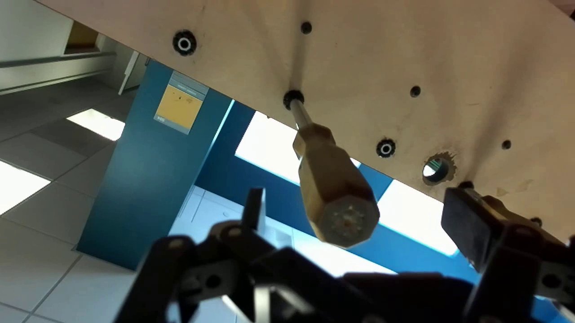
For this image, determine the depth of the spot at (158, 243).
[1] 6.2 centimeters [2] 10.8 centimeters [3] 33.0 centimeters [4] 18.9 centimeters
[2]
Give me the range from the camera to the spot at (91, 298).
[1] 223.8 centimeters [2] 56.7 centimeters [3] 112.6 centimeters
[1]
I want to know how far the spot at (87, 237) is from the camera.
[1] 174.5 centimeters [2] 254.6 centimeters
[2]
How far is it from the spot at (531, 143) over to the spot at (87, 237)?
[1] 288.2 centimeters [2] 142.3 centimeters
[1]
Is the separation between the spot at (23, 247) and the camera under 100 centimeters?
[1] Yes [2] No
[2]
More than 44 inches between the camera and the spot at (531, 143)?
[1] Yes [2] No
[2]
